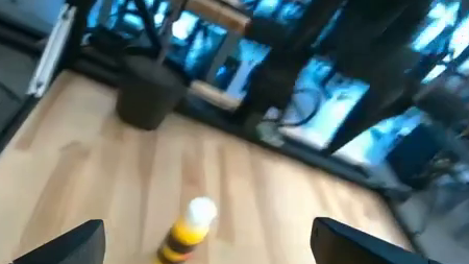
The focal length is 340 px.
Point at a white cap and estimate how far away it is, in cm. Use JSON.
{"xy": [201, 211], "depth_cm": 32.7}
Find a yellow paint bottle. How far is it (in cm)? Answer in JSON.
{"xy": [190, 230], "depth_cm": 33.0}
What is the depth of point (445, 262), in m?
2.508
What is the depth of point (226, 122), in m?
0.677
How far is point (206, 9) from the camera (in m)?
1.450
